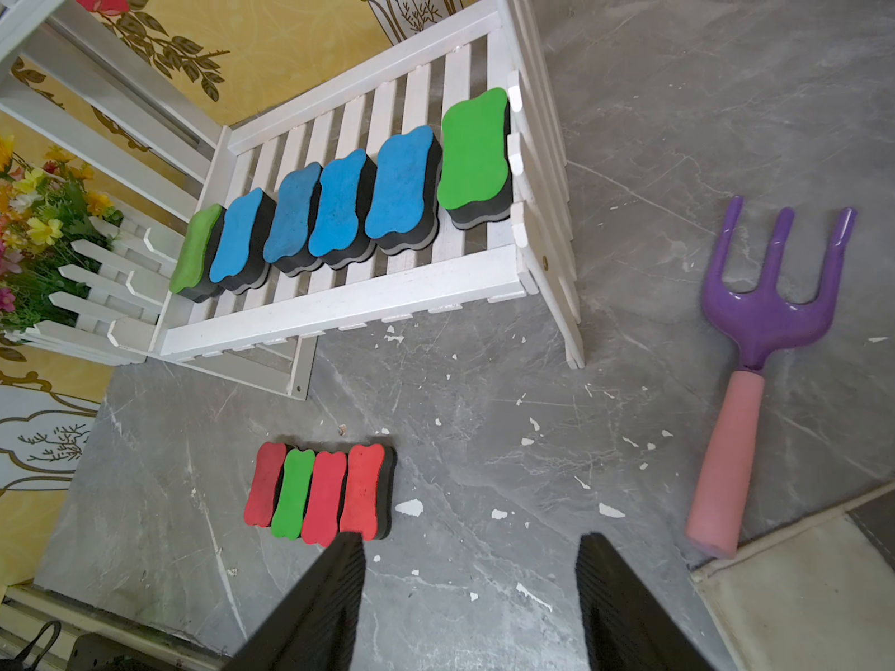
In gripper-forward terms, how far away is the green eraser @ [300, 457] from the tips? 20.6 centimeters
Tell me the along-axis distance from the gripper's tips to the purple garden fork @ [770, 325]. 16.2 centimeters
How far is the red eraser @ [259, 511] in front of your fingers, counting only the gripper's forward direction? 18.3 centimeters
How far must I push the gripper forward so the fingertips line up with the pink handle @ [714, 523]? 8.5 centimeters
how much do we shift the wrist sideways to center the fingers on the pink handle @ [714, 523] right 14.0 centimeters
